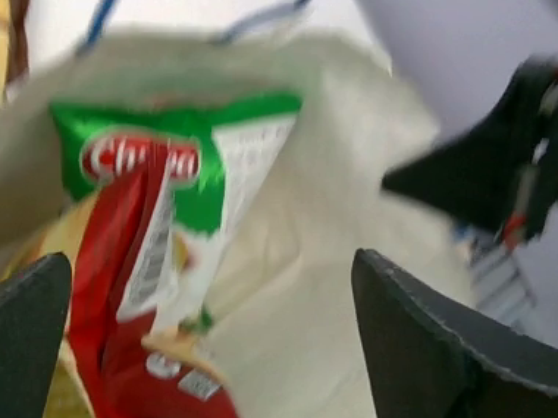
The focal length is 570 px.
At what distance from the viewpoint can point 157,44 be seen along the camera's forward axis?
33.5cm

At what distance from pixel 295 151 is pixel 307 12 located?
36.5 centimetres

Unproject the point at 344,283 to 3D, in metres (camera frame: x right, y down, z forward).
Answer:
(0.050, 0.057, 0.449)

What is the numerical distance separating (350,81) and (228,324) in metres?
0.25

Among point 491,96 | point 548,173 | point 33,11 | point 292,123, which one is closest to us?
point 548,173

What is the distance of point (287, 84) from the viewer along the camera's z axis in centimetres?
39.9

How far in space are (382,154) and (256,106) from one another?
0.302 ft

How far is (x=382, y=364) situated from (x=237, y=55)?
0.28m

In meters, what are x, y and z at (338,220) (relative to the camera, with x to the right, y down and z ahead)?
(0.045, 0.008, 0.444)

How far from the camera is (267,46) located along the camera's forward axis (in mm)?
370

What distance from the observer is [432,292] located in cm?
11.5

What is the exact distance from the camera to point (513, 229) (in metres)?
0.33

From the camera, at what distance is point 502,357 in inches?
3.27

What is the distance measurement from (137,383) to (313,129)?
8.99 inches

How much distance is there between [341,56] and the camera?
15.01 inches

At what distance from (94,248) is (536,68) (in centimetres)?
26.3

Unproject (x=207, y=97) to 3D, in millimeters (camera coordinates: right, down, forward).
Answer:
(-48, -76, 382)

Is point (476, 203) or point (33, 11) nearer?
point (476, 203)

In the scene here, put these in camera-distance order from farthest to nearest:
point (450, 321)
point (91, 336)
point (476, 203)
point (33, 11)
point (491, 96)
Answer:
point (491, 96), point (33, 11), point (476, 203), point (91, 336), point (450, 321)

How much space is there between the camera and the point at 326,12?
30.09 inches

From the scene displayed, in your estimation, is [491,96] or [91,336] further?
[491,96]

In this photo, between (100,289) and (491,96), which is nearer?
(100,289)

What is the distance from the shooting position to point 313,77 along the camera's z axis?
39.5 centimetres
